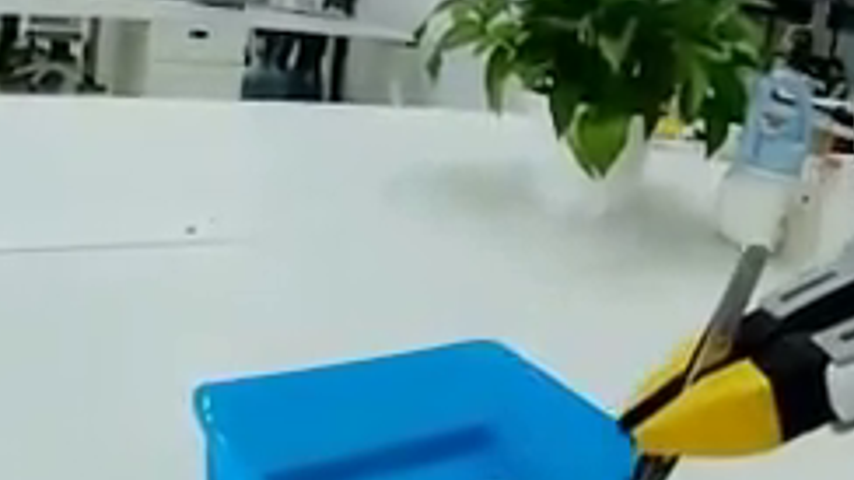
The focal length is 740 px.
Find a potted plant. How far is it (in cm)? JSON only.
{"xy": [642, 40], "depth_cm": 72.7}
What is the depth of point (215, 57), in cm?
264.7
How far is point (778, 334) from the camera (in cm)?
23.6
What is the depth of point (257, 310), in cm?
47.8
